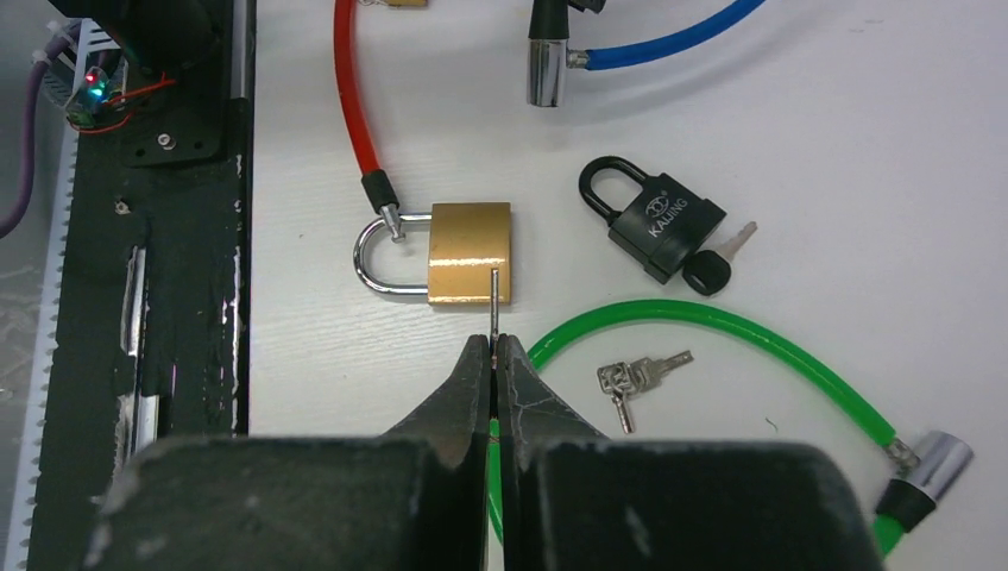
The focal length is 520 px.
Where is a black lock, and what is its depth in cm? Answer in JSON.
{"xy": [669, 219], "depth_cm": 30.6}
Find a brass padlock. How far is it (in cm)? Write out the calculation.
Location: (471, 226)
Edges: (432, 209), (432, 302)
Size in pixels = 302 - 209 = 93 px
Actual size ≈ 6.0 cm
Distance from the camera = focal length × actual size / size in pixels = 520 × 6.0 / 93 = 33.5 cm
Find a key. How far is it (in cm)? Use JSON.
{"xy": [709, 264], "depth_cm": 31.7}
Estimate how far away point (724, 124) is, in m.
0.354
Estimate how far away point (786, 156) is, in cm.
34.6
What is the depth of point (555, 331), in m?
0.309
